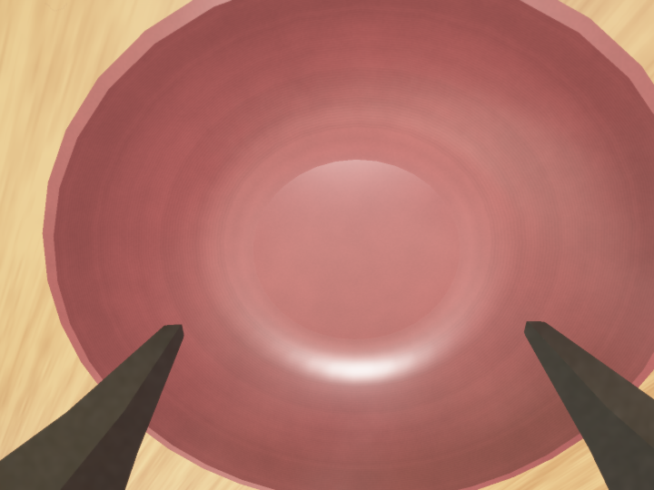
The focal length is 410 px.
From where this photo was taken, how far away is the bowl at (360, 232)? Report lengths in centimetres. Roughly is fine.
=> Roughly 15 cm from the viewpoint.
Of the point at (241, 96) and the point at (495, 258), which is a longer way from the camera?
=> My answer is the point at (495, 258).
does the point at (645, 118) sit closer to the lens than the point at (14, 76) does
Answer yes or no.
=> yes
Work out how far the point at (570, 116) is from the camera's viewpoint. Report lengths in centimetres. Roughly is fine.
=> I'd estimate 11 cm.
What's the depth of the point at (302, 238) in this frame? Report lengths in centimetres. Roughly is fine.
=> The camera is 16 cm from the point at (302, 238).
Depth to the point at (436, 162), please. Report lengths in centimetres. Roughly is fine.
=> Roughly 14 cm from the viewpoint.
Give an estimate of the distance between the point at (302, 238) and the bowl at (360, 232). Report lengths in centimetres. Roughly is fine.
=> About 2 cm.
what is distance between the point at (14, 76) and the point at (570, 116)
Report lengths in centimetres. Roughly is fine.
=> Roughly 17 cm in a straight line.
